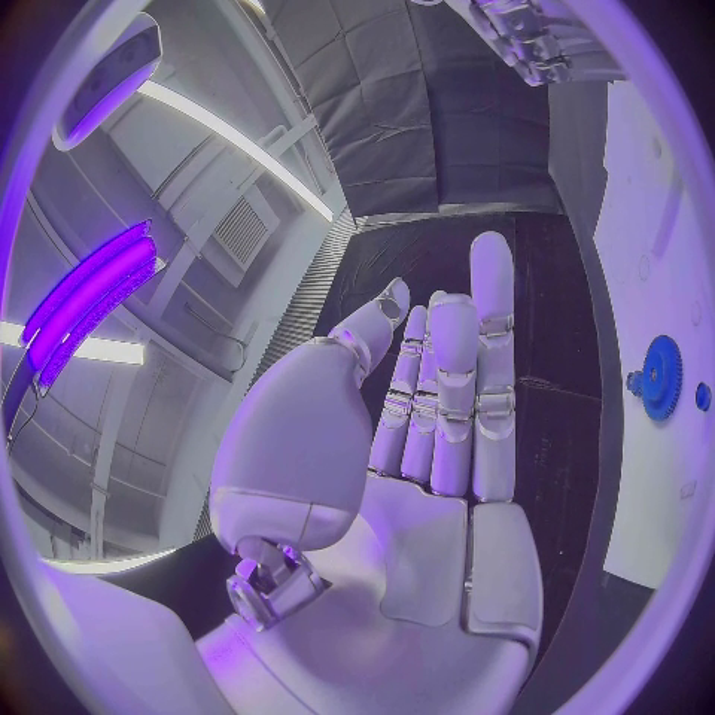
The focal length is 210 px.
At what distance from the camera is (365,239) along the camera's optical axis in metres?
1.295

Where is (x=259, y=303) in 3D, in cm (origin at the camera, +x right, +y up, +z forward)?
(-105.1, 46.9, 191.6)

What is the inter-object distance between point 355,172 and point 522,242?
3.258ft

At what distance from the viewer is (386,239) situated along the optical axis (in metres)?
1.194

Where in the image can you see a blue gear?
[662,377]

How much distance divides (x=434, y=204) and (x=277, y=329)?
125.8 cm

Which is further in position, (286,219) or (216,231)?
(286,219)

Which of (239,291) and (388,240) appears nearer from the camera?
(388,240)

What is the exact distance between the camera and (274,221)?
1.889 metres

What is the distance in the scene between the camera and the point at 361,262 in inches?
48.07

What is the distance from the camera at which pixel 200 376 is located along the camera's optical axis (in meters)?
1.516

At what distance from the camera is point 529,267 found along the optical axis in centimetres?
73.1

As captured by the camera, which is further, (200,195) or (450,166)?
(200,195)

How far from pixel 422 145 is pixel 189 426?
2783 millimetres

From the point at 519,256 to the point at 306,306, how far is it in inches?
50.80

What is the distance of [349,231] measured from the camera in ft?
4.652

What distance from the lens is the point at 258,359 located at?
64.06 inches

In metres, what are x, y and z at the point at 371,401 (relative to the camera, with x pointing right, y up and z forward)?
(0.044, -0.138, 0.821)
